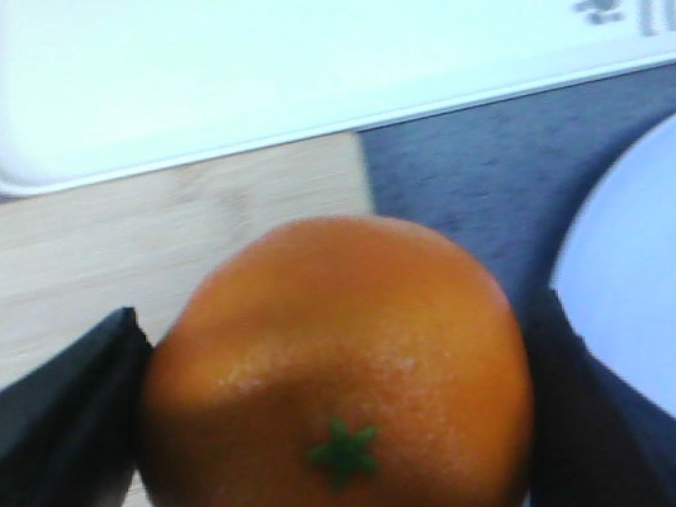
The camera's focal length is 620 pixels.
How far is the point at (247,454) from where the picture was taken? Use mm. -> roughly 88 mm
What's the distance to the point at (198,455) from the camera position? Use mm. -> roughly 91 mm
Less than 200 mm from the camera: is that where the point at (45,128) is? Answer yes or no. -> no
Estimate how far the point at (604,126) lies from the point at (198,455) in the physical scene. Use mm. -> roughly 234 mm
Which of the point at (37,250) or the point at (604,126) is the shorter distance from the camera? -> the point at (37,250)
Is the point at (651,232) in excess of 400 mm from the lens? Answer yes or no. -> no
